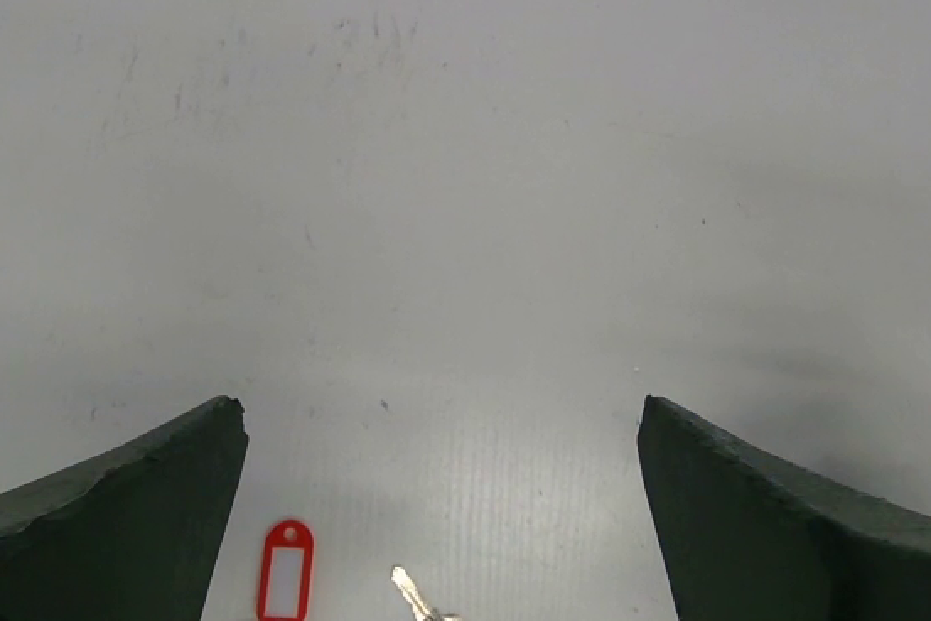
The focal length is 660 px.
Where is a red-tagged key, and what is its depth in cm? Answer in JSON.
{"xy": [290, 540], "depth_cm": 30.5}
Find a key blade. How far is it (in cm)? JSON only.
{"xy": [420, 611], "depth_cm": 30.9}
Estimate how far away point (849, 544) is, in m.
0.071
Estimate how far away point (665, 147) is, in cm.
38.2
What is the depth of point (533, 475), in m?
0.332
